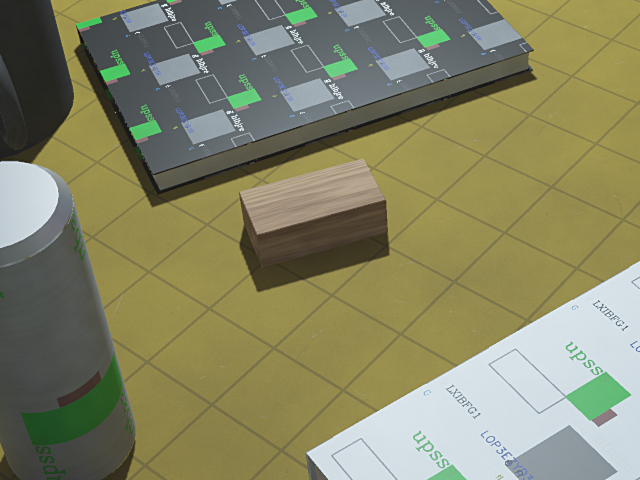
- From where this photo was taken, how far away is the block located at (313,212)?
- That's 605 millimeters.
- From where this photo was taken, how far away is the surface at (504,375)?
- That's 521 millimeters.
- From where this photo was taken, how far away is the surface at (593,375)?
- That's 517 millimeters.
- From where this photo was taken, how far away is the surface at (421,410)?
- That's 512 millimeters.
